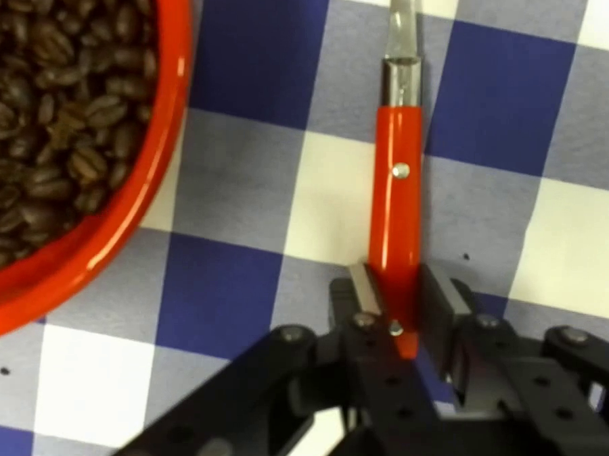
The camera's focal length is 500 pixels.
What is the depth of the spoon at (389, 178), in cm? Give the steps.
True span ≈ 1.5 cm
Edges: (373, 178), (420, 179)
Span in pixels = √((420 − 373)² + (179 − 178)²) = 47 px
Depth = focal length × true span / span in pixels = 500 × 1.5 / 47 = 16.0 cm
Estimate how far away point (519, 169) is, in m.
0.17
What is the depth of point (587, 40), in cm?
15.8
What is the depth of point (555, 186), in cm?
16.7
